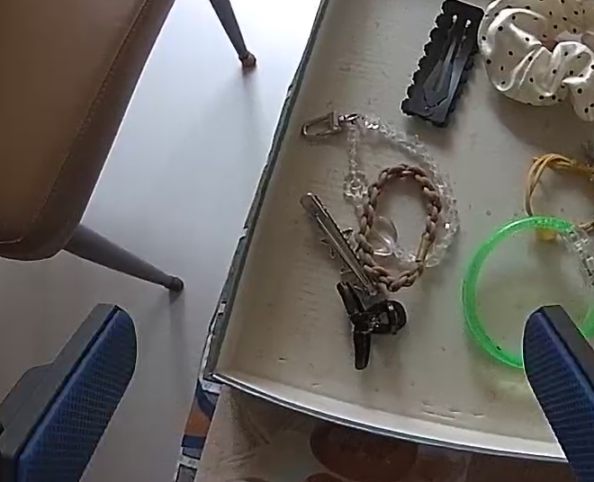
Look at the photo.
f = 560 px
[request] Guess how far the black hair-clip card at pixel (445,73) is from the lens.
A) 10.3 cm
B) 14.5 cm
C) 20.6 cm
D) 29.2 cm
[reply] D)
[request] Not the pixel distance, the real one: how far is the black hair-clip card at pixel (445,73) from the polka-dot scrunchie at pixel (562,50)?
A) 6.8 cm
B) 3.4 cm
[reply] A)
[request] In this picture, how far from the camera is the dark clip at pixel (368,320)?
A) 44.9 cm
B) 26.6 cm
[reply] B)
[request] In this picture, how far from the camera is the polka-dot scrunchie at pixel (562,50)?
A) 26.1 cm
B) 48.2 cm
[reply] A)
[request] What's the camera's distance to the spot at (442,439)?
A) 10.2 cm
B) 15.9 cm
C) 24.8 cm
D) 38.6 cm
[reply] C)
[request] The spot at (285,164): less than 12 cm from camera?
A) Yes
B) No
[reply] B)
